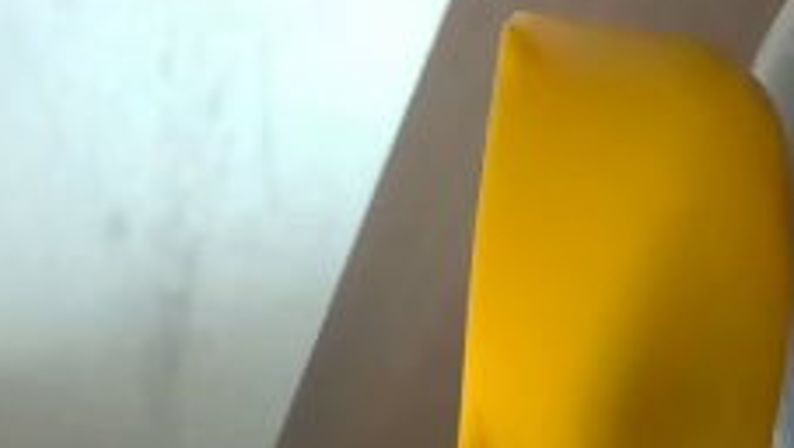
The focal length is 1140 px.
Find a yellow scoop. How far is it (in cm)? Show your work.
Position in the image: (638, 253)
Edge pixels: (465, 388), (769, 432)
Size in pixels = √((769 - 465)² + (432 - 388)²) = 307 px
Physical size ≈ 3.0 cm
Distance = focal length × physical size / size in pixels = 1140 × 3.0 / 307 = 11.1 cm
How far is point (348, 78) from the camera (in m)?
0.68
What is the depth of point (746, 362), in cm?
11.0
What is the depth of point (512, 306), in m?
0.11
